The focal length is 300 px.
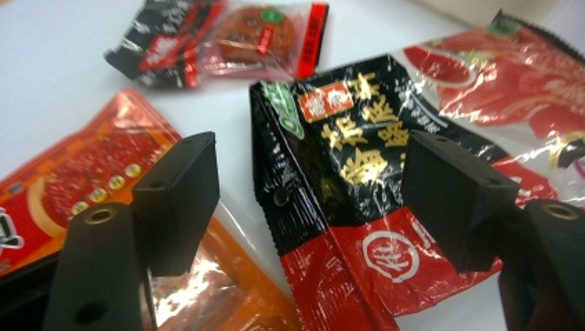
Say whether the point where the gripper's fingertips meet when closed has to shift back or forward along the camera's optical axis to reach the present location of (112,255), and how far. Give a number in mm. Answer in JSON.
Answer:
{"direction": "back", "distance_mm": 50}

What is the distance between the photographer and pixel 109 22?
26.7 centimetres

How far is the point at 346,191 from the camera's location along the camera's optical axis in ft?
0.53

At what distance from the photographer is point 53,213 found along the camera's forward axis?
0.17 meters

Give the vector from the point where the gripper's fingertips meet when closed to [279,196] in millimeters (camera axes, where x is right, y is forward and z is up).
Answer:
(-11, 47, -20)

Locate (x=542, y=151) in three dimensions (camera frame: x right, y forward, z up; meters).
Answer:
(0.122, 0.145, 0.007)

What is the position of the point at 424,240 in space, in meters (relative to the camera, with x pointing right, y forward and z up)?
(0.064, 0.145, -0.036)

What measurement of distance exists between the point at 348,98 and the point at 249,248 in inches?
4.24

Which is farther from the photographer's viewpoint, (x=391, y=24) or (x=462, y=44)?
(x=391, y=24)

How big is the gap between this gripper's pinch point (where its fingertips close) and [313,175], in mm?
52

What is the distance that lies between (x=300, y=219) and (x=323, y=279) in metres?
0.03

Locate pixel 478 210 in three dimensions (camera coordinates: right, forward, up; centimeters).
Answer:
(4.7, 7.5, -1.1)

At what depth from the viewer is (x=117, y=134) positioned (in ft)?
0.64

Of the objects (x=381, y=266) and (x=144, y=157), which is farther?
(x=144, y=157)

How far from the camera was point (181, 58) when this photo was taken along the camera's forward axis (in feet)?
0.70

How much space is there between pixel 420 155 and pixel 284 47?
0.15m

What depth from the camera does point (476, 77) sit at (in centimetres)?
17.5

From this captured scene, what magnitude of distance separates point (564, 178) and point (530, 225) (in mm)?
106

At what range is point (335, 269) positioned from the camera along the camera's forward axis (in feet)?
0.43

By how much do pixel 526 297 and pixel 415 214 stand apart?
0.136 ft

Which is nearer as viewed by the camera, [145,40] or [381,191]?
[381,191]

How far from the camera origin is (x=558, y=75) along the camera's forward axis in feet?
0.55

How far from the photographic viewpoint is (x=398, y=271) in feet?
0.45

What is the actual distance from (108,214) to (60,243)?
4.81 inches

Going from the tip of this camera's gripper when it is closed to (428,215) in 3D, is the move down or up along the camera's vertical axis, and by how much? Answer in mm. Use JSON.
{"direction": "down", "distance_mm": 21}

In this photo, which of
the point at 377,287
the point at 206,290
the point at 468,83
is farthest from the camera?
the point at 468,83

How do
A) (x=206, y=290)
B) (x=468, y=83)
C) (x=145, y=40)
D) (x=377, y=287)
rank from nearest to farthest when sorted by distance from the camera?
(x=377, y=287), (x=206, y=290), (x=468, y=83), (x=145, y=40)
